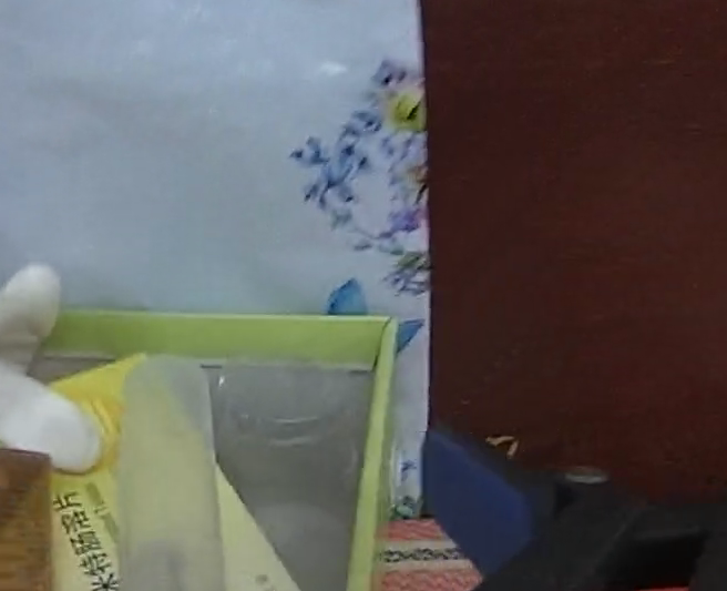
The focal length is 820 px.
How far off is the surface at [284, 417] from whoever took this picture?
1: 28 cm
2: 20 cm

1

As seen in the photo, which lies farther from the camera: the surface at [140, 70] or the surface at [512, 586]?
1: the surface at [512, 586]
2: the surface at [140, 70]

2

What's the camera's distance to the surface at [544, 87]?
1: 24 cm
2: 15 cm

1

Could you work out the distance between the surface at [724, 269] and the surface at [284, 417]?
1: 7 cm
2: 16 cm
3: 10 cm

2

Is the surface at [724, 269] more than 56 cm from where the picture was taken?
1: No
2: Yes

1

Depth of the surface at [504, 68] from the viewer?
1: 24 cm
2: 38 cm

1

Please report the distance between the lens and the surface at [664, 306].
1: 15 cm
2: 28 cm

2

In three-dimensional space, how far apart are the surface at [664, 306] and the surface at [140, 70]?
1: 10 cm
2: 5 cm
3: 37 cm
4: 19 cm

4

